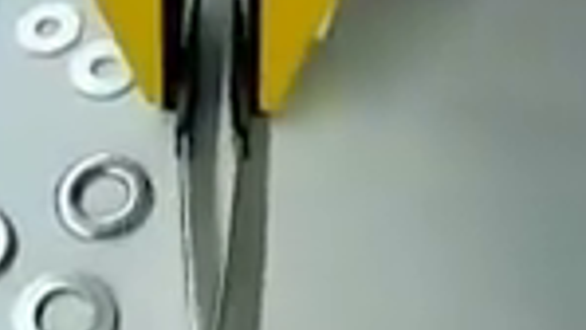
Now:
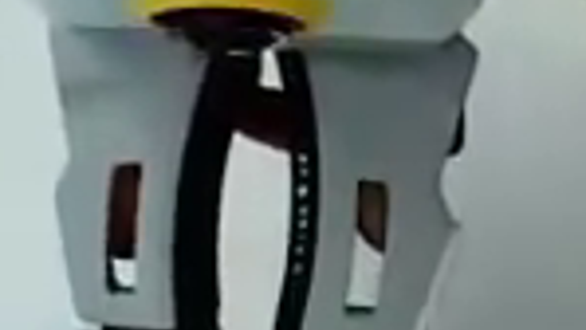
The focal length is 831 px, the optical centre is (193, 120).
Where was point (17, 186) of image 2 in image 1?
out of view
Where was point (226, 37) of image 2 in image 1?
moved
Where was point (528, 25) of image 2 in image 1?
out of view
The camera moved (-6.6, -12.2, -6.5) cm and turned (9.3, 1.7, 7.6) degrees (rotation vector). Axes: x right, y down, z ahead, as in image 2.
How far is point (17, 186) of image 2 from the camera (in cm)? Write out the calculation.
Match in image 1: out of view, so can't triangulate
Depth by eye ≈ 39.3 cm
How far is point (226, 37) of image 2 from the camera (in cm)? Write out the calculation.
Match in image 1: it moved, so can't triangulate
Depth by eye ≈ 12.3 cm
